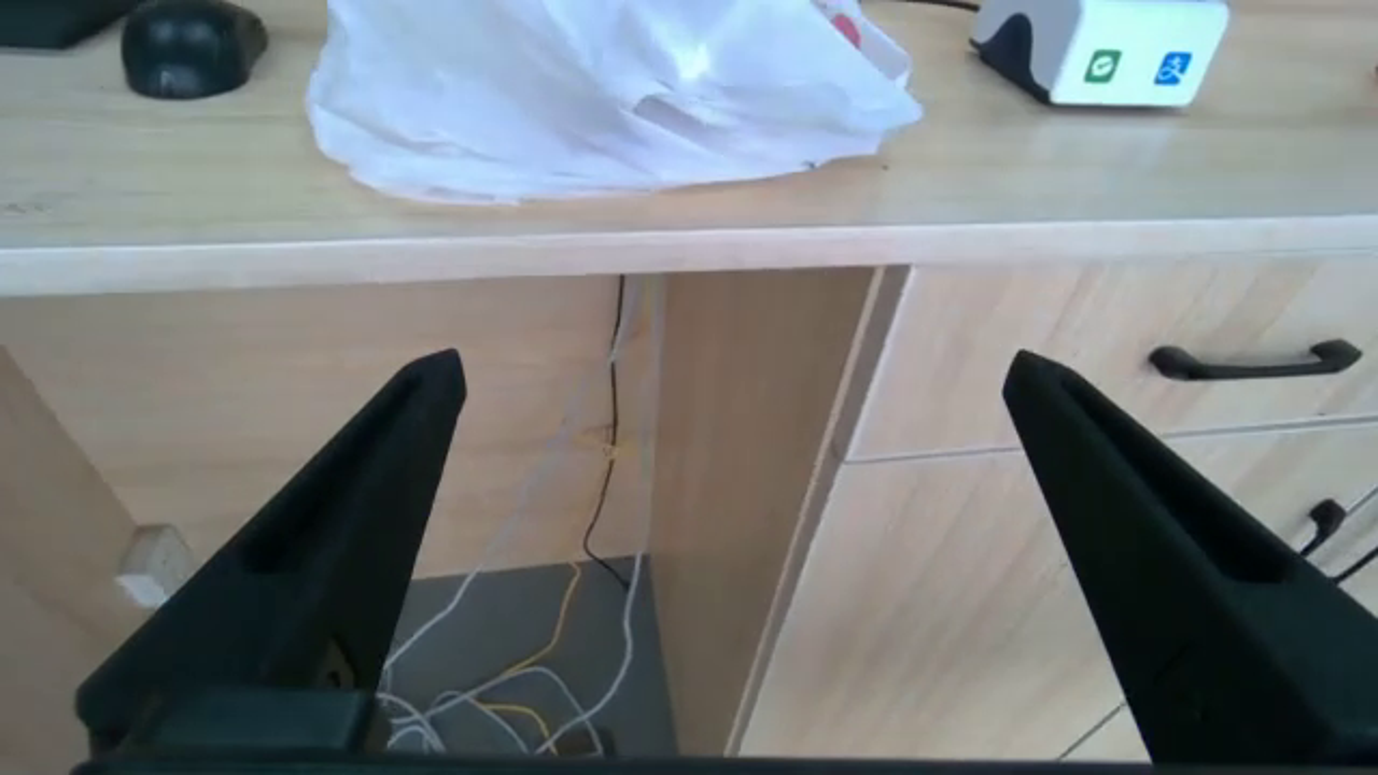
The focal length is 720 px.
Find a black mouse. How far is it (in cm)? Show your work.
Pixel: (194, 44)
Edges: (123, 49), (265, 49)
Span in the image = 265 − 123 = 142 px
Real span ≈ 6.7 cm
Distance = focal length × real span ÷ span in the image = 720 × 6.7 ÷ 142 = 34.0 cm
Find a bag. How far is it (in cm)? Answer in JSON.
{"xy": [489, 100], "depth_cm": 28.3}
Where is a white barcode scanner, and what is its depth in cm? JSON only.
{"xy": [1088, 52], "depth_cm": 38.7}
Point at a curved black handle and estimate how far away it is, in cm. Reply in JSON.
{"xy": [1338, 354], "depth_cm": 38.5}
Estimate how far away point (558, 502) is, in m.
1.10
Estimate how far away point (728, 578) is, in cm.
64.7
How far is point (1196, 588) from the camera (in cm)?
8.3
